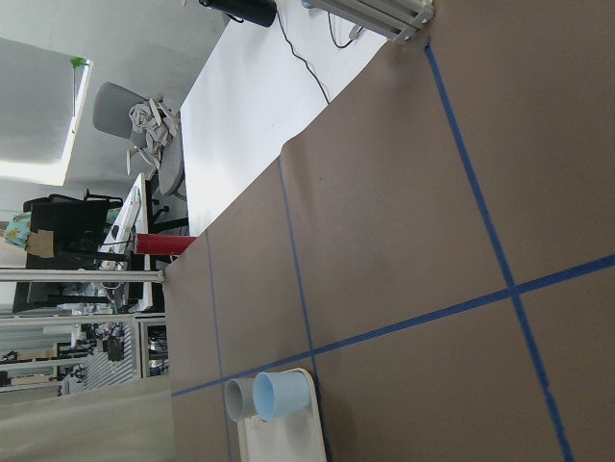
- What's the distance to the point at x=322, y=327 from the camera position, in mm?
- 766 millimetres
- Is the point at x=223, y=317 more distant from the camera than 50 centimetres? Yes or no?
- yes
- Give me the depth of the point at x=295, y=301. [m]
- 0.838 metres
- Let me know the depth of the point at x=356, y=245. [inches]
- 27.7 inches
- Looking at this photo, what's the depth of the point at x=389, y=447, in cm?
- 62.1 centimetres
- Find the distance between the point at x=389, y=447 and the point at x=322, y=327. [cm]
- 21.7 centimetres
